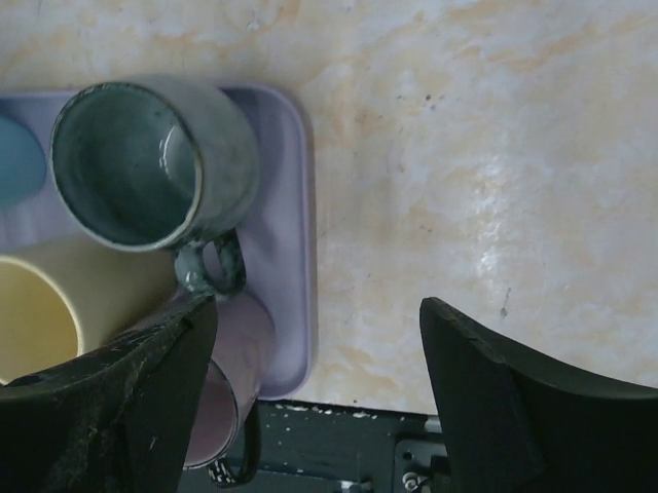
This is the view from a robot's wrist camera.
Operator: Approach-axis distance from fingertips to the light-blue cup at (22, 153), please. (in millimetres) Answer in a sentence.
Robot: Along the tool axis, the light-blue cup at (22, 153) sits beyond the tool tip by 143 millimetres.
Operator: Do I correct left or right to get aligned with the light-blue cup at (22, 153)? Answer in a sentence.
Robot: With the gripper as reference, the light-blue cup at (22, 153) sits to the left.
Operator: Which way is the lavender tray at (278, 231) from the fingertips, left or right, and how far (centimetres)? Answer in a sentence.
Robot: Laterally, the lavender tray at (278, 231) lies away from the gripper tips by 3.0 centimetres left.
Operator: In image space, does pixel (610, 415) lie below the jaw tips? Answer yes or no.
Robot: Yes.
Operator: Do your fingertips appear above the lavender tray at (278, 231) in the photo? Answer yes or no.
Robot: No.
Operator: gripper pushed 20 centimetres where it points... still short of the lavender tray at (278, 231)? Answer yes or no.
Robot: No.
